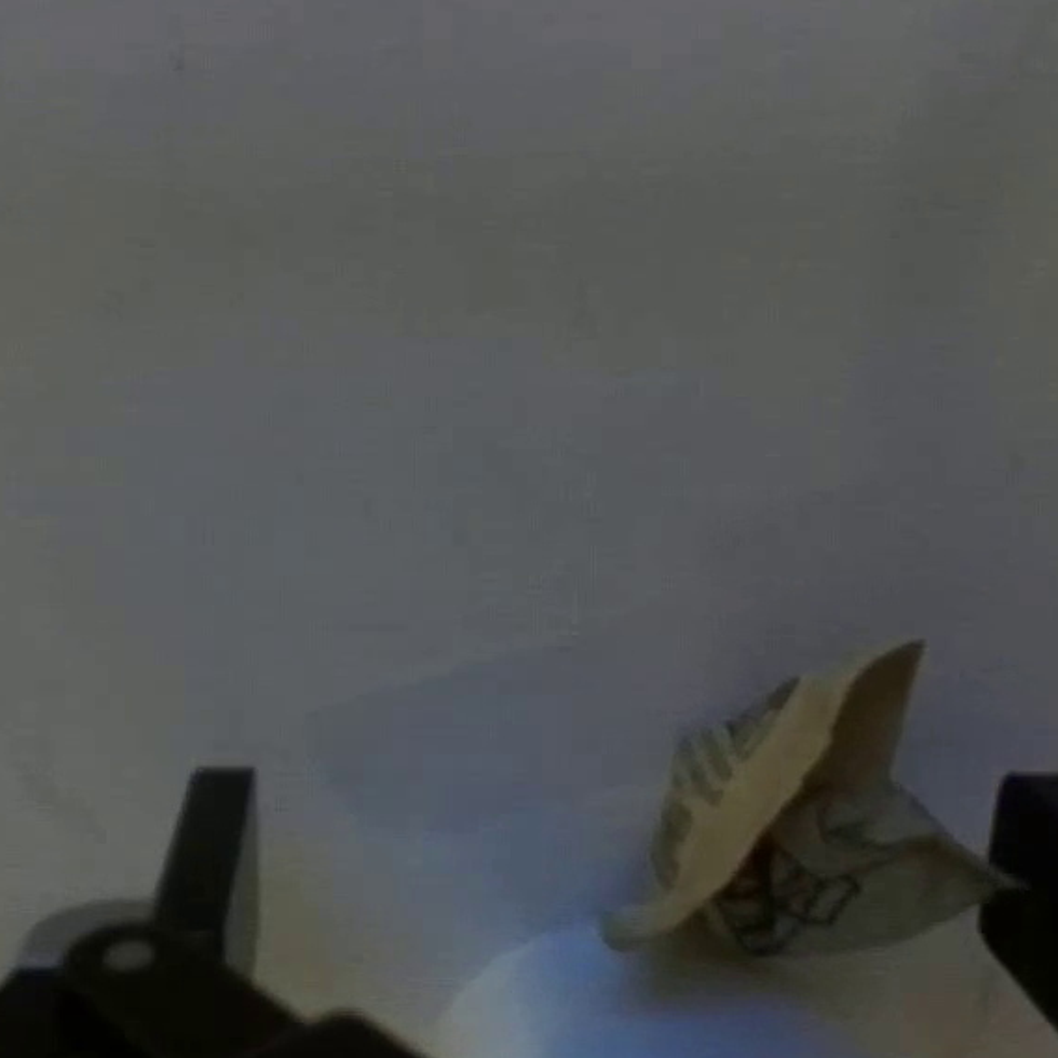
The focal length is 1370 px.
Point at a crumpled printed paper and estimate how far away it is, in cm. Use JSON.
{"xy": [811, 842], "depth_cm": 15.1}
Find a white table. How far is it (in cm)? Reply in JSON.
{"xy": [105, 416], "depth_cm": 14.1}
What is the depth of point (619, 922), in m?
0.172
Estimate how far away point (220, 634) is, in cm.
15.6
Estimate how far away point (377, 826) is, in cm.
17.4
